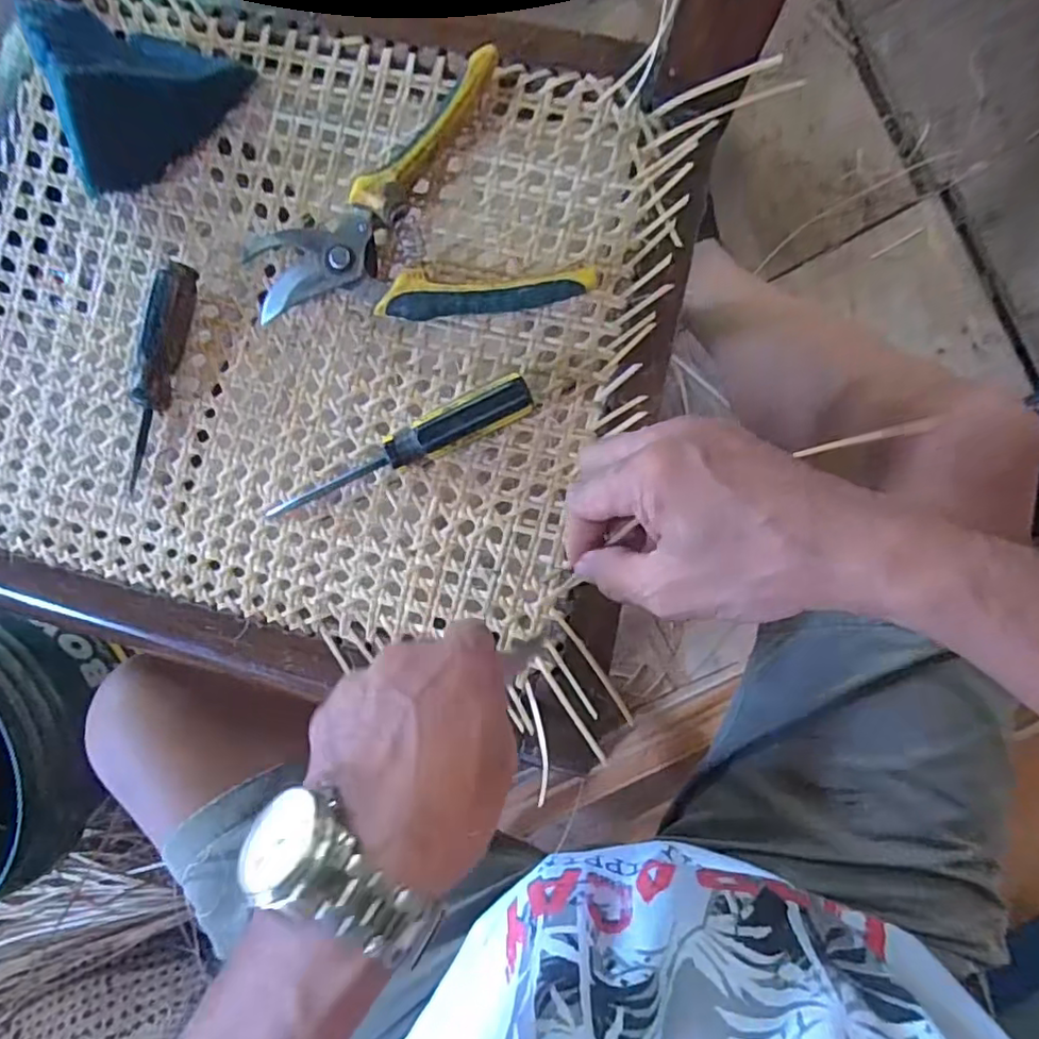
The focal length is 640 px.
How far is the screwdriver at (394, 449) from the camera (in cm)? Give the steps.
Edge pixels: (268, 521), (531, 390)
Physical size parallel to the image plane: about 16.6 cm
Size in the image = sqrt((531 - 268)^2 + (521 - 390)^2) = 294 px
Depth = focal length * physical size / size in the image = 640 * 16.6 / 294 = 36.1 cm
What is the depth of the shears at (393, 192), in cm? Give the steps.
Edge pixels: (492, 46), (259, 323)
Physical size parallel to the image plane: about 19.9 cm
Size in the image = sqrt((492 - 259)^2 + (323 - 46)^2) = 362 px
Depth = focal length * physical size / size in the image = 640 * 19.9 / 362 = 35.2 cm
